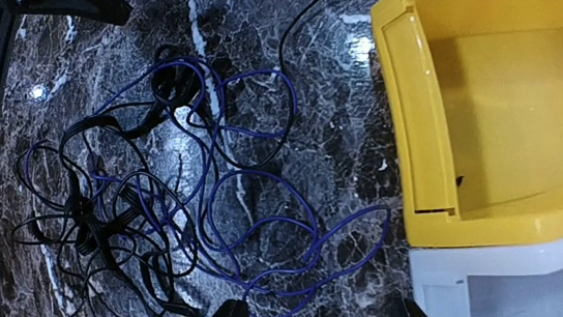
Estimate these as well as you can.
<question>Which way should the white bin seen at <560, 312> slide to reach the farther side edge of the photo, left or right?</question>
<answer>left</answer>
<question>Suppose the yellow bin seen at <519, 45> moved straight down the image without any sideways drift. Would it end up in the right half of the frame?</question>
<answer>yes</answer>
